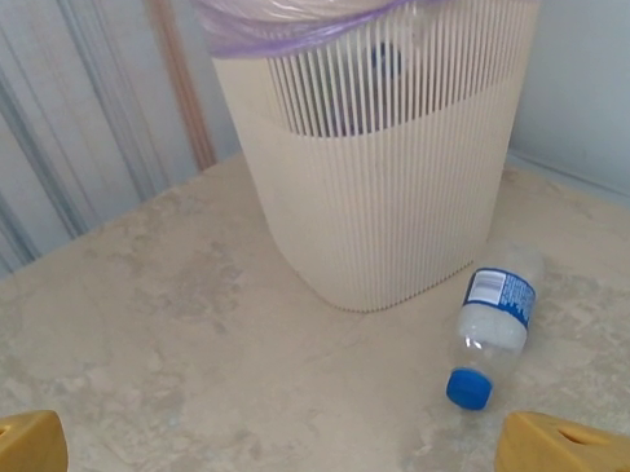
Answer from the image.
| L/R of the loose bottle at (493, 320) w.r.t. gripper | right |
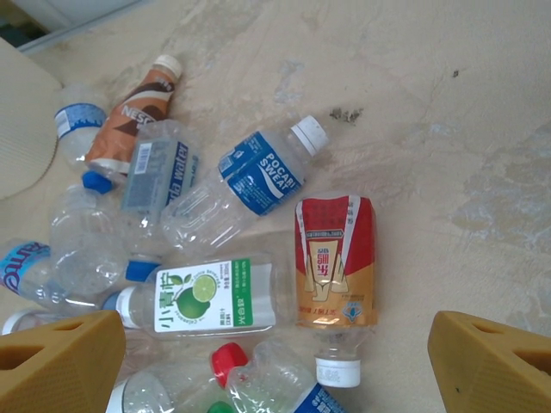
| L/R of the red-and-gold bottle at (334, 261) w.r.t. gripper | right |
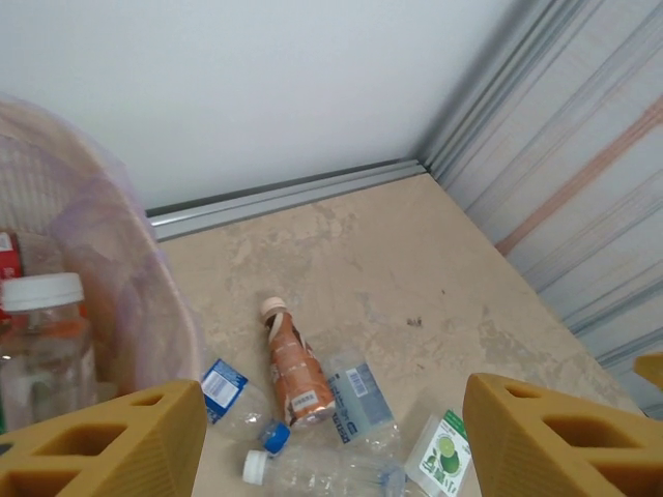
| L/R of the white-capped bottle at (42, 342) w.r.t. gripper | left |
